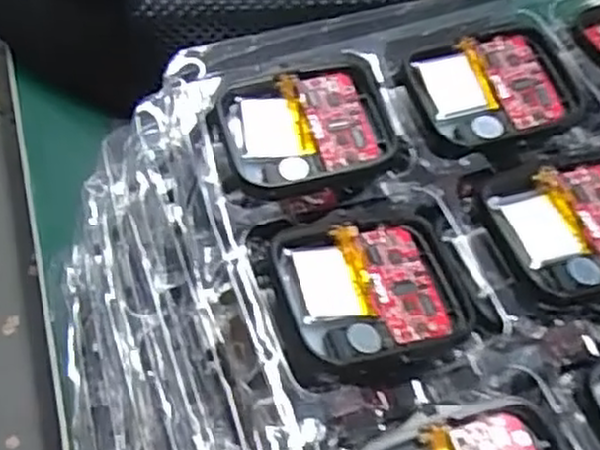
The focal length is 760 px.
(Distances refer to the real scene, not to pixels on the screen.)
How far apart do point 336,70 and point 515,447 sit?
10.5 centimetres

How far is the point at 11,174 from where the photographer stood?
117.8 centimetres

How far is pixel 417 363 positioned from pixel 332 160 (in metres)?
0.056

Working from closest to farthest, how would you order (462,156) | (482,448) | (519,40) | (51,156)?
(482,448)
(462,156)
(519,40)
(51,156)

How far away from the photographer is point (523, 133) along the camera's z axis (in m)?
0.209

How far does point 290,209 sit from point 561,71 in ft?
0.303

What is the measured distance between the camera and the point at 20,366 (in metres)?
1.019

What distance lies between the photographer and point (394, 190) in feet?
0.638

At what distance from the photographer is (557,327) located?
0.183m

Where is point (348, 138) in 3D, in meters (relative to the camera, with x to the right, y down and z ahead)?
(0.012, -0.022, 0.200)

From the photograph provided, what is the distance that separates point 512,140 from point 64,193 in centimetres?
20.0

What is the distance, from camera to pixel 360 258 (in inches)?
7.35

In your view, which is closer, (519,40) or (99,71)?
(519,40)

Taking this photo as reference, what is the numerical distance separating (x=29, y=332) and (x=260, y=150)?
0.912 m

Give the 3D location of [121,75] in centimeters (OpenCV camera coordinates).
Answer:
(-8.1, -6.7, 33.5)

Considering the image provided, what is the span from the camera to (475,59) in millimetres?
222

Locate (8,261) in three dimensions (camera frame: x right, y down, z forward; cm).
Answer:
(-43.2, 5.5, 108.7)

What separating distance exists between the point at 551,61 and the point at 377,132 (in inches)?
2.30

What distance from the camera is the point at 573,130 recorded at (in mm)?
212

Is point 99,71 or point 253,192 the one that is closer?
point 253,192

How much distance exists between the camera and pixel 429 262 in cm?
19.1

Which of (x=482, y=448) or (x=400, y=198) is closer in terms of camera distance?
(x=482, y=448)

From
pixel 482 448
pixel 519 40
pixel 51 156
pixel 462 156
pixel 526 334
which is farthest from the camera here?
pixel 51 156
